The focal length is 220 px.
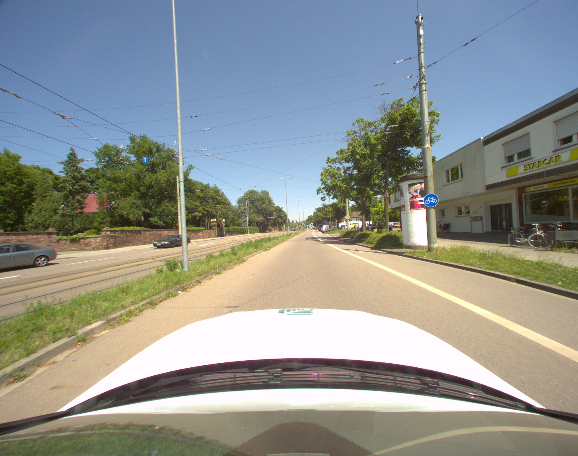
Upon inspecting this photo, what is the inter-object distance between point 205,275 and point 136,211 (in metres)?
36.9

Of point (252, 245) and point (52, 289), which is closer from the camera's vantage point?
point (52, 289)

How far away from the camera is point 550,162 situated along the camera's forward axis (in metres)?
10.8

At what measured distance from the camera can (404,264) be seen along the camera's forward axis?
8.25 metres

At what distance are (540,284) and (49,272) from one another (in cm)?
1901

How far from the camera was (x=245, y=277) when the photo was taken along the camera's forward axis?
6733mm

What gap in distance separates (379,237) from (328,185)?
12080 millimetres

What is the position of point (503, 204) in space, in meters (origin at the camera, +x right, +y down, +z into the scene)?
(15.98, -1.71, 16.43)

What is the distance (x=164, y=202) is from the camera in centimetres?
4022

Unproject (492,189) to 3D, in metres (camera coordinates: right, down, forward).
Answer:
(13.79, -2.57, 14.94)

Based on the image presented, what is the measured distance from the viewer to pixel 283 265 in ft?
29.3

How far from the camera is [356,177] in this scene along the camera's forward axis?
1687 centimetres

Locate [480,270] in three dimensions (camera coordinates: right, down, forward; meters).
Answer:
(5.77, 1.33, 6.64)

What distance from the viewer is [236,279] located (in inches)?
260

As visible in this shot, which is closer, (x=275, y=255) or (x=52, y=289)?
(x=52, y=289)

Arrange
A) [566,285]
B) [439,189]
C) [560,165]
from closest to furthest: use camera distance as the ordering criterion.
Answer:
[566,285] < [560,165] < [439,189]

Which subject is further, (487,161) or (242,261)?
(487,161)

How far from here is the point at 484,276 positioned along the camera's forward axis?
6149 mm

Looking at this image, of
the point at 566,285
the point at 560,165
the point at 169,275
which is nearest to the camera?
the point at 566,285

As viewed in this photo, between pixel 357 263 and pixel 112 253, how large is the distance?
2096 centimetres

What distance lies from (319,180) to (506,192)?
15.7 meters

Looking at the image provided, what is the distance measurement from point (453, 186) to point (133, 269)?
23.2 metres

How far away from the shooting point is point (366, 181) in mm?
17801
